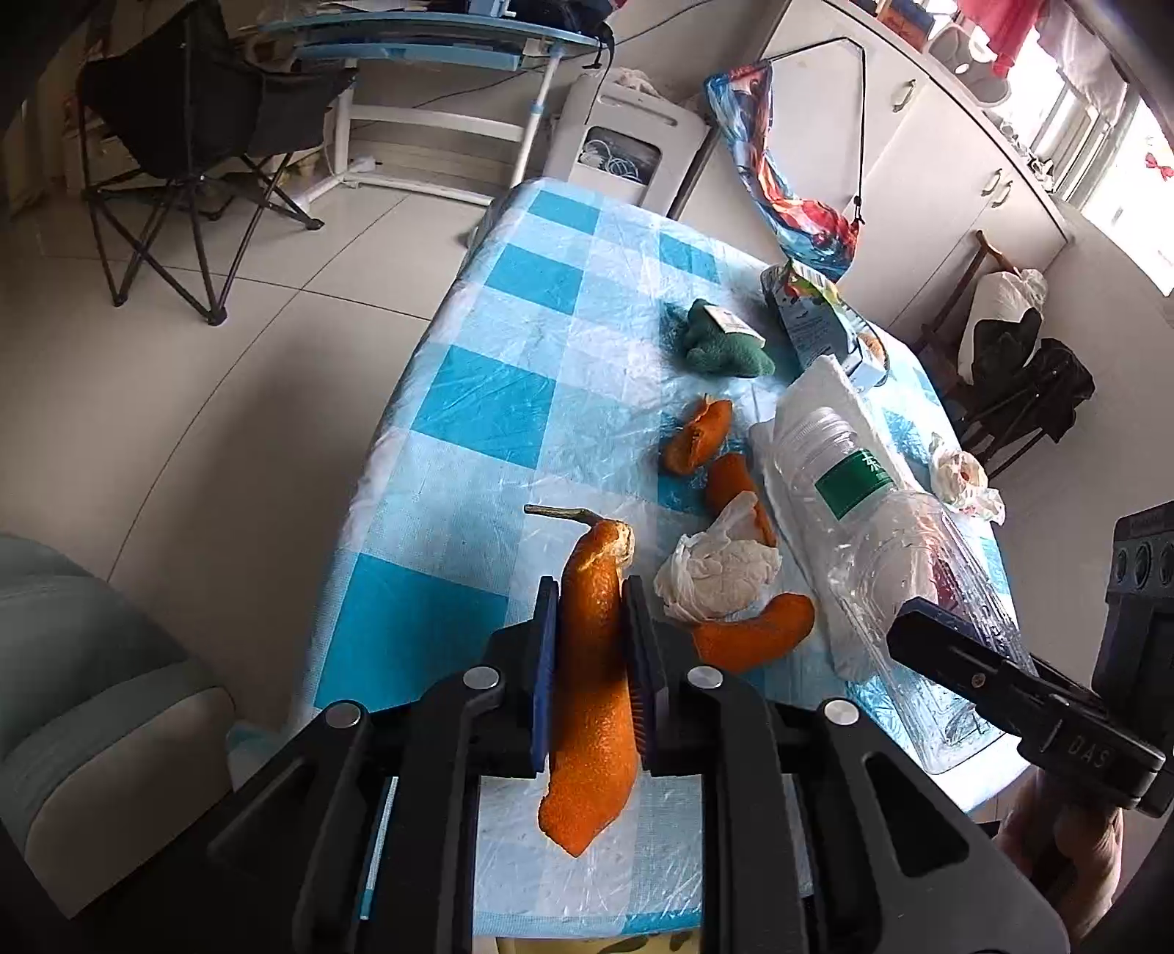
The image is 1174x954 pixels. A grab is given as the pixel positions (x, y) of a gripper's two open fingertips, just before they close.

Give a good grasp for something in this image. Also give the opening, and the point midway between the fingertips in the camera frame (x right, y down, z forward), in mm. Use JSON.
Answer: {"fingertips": [[669, 316], [781, 377]], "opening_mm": 85, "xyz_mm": [93, -84, 274]}

